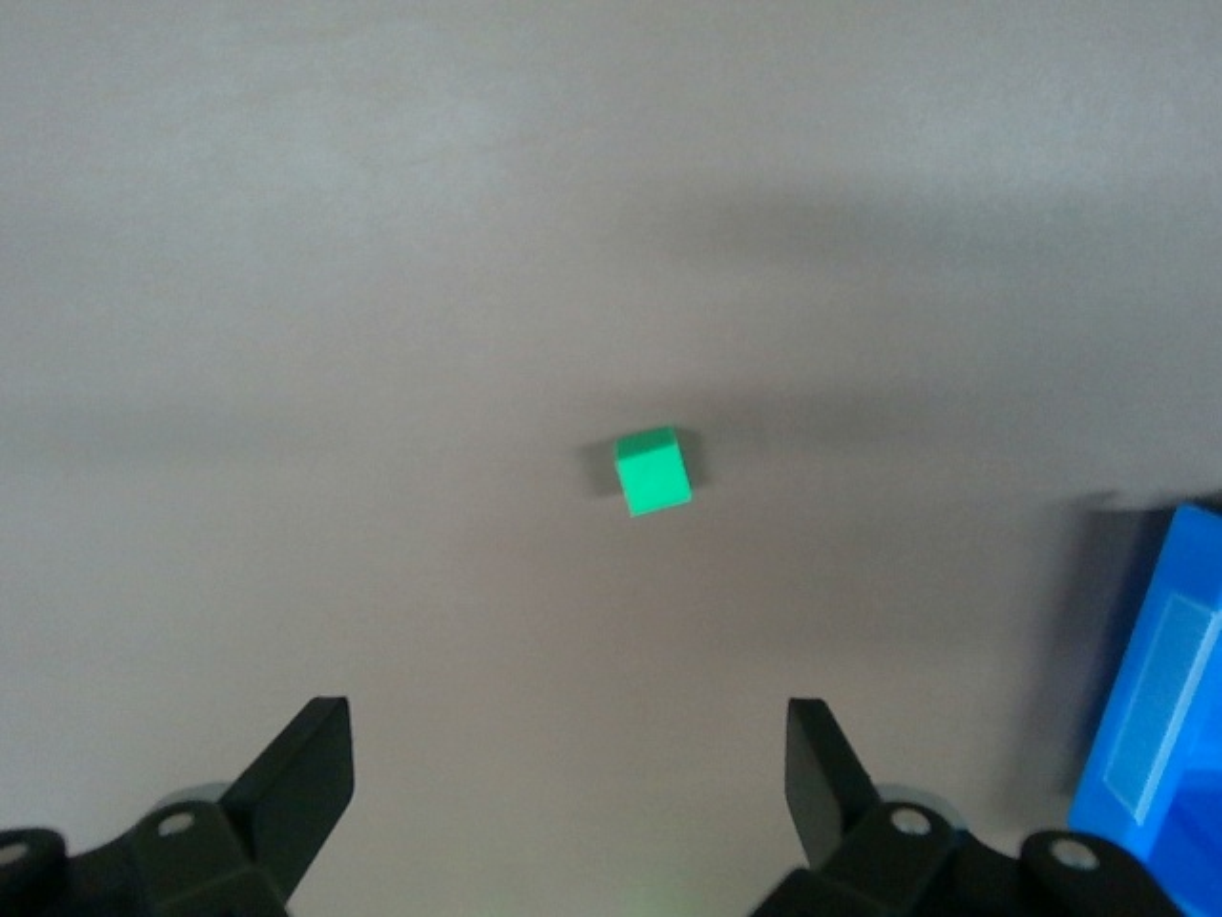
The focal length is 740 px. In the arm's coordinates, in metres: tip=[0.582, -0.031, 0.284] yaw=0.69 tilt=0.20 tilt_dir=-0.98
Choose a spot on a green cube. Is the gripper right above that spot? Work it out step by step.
Green cube: at (652, 469)
Spot straight below the gripper: (607, 437)
Offset right in the image: about 0.025 m
Offset up in the image: about -0.011 m
Image right, in the arm's axes = (cos(yaw), sin(yaw)) = (cos(0.69), sin(0.69)) = (0.771, 0.637)
Image up, in the arm's axes = (-sin(yaw), cos(yaw)) = (-0.637, 0.771)
Move = offset right * image right + offset up * image up = 0.025 * (0.771, 0.637) + (-0.011) * (-0.637, 0.771) = (0.026, 0.007) m
Target = tip + move = (0.582, -0.031) + (0.026, 0.007) = (0.608, -0.024) m
Length of the move = sqrt(0.026^2 + 0.007^2) = 0.027 m
Lined up (within 0.02 m)? 0.027 >= 0.02, so no
